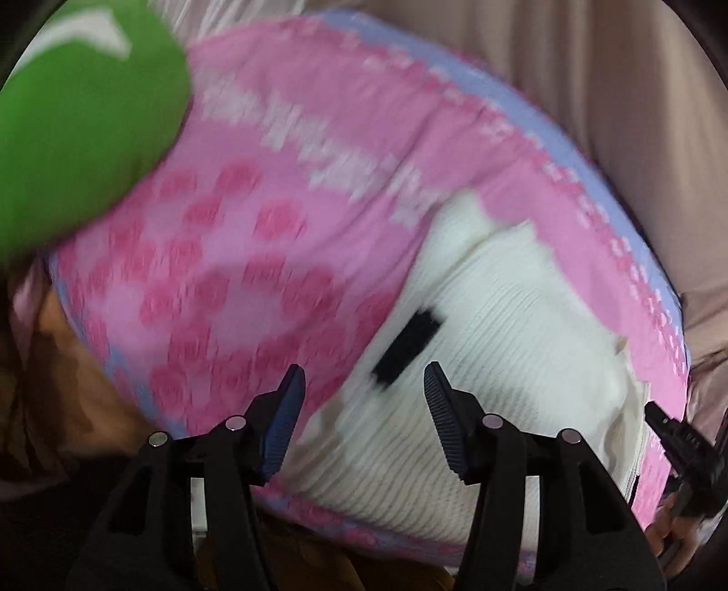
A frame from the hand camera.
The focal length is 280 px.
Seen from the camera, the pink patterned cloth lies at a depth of 19.0 cm.
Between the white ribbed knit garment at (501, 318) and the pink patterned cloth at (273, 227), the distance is 17.6 cm.
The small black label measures 1.7 cm across.
